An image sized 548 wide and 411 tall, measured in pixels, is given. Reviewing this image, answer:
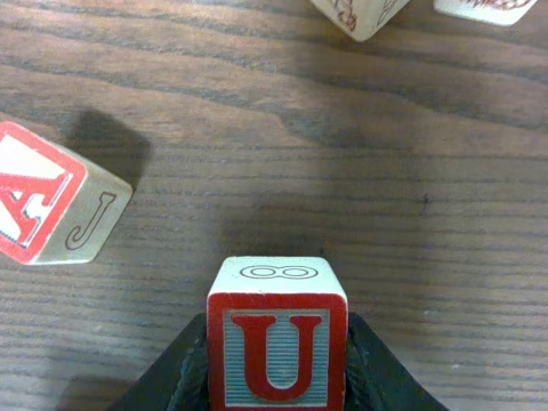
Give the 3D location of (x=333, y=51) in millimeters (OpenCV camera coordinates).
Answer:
(21, -53, 129)

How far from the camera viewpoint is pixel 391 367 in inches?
2.66

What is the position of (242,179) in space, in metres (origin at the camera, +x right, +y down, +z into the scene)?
(-0.011, -0.009, 0.124)

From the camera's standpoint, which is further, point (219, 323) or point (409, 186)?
point (409, 186)

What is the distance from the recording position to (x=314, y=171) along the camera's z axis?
124 mm

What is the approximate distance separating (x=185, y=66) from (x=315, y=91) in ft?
0.153

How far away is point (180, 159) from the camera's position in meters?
0.126

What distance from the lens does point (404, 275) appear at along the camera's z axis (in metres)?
0.118

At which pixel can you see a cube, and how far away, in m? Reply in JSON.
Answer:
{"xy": [25, 196], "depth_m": 0.094}

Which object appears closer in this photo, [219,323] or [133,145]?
[219,323]

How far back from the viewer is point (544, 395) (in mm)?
113

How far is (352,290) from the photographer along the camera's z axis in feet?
0.388

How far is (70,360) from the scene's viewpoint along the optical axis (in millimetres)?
118

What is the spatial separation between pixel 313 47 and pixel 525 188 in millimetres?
85

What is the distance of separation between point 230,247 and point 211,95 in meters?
0.053

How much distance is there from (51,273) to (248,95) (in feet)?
0.292

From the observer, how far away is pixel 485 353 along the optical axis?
0.376ft
